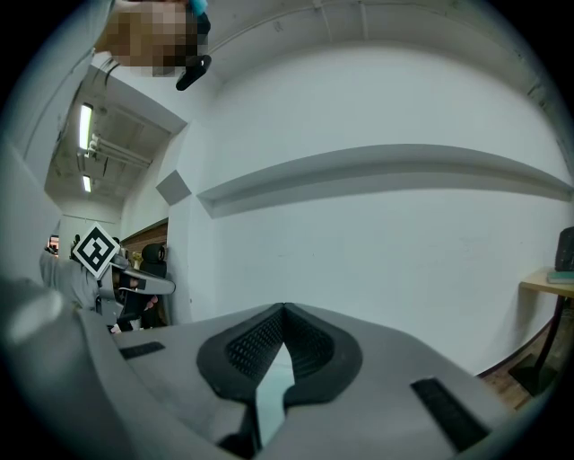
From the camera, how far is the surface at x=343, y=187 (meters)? 0.630 m
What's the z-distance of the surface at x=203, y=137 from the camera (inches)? 34.8 in
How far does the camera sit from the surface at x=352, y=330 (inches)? 2.4 in
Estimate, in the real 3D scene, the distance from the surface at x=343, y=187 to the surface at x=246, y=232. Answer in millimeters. 618 mm
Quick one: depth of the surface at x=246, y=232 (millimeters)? 828 mm
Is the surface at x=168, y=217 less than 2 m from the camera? yes
